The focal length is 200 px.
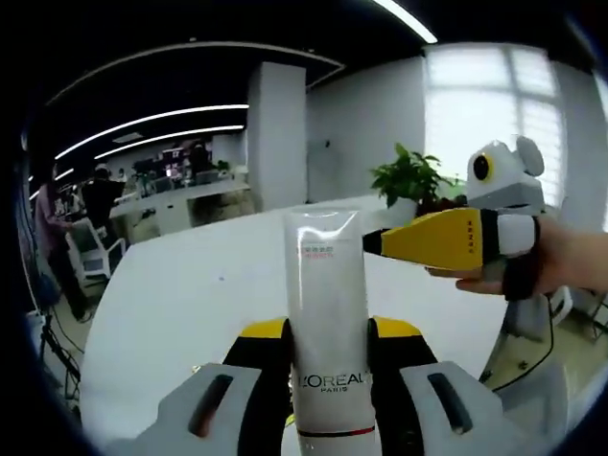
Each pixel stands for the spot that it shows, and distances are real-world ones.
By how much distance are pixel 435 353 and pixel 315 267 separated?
0.338 m

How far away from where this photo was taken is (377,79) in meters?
2.112

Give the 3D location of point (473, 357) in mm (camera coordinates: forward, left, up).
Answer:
(210, -299, -237)

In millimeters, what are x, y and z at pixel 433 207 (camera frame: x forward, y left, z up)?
(824, -616, 103)

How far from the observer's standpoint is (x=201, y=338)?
328 millimetres

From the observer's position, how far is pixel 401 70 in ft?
5.812

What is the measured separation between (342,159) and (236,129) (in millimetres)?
3822

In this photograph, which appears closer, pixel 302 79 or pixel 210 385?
pixel 210 385

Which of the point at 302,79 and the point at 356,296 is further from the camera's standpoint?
the point at 302,79

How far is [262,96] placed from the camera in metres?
2.273

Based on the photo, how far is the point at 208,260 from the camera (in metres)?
0.644

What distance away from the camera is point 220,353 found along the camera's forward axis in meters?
0.301

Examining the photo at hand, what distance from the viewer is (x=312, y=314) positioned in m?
0.097

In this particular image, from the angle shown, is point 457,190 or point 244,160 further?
point 244,160

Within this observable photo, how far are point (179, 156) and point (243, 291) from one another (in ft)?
15.954

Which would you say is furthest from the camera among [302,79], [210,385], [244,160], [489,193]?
[244,160]

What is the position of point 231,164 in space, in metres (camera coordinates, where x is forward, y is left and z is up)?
(5.379, 2.101, 1.819)

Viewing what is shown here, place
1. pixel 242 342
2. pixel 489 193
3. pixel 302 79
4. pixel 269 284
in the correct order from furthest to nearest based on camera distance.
pixel 302 79 → pixel 269 284 → pixel 489 193 → pixel 242 342

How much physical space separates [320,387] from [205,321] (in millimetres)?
394

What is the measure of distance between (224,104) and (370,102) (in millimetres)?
3409

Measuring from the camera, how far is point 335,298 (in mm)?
98

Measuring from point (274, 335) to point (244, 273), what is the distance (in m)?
0.508

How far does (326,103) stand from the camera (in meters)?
3.001
